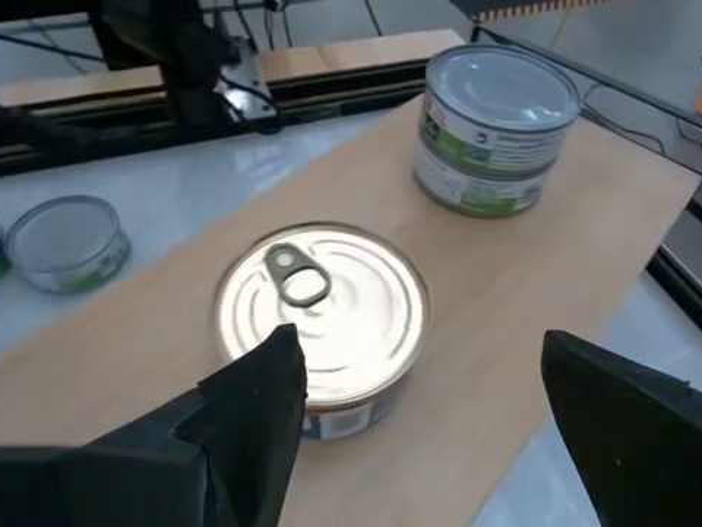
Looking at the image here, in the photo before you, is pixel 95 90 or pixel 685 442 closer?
pixel 685 442

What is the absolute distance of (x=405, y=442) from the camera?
194mm

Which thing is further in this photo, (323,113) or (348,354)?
(323,113)

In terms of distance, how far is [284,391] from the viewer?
0.284 feet

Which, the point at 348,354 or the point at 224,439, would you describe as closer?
the point at 224,439

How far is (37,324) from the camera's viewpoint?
1.315ft

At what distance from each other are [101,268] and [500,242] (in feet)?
1.10

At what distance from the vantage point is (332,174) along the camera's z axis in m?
0.30

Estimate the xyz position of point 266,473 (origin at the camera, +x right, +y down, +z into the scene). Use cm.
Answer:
(-1.4, 3.5, 7.9)

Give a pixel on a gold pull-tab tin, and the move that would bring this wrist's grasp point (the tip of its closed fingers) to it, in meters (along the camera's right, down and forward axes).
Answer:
[323,325], offset (-0.029, 0.004, 0.073)

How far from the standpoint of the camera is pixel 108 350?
0.22 meters

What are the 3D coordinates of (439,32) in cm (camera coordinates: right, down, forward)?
(13.8, -35.5, 71.8)

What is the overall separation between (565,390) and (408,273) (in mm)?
108

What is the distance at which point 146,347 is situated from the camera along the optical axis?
226mm

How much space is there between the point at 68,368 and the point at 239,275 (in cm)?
9.4

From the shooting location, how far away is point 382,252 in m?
0.20

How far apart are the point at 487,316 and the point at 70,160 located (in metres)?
0.48

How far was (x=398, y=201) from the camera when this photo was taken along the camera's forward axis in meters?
0.29
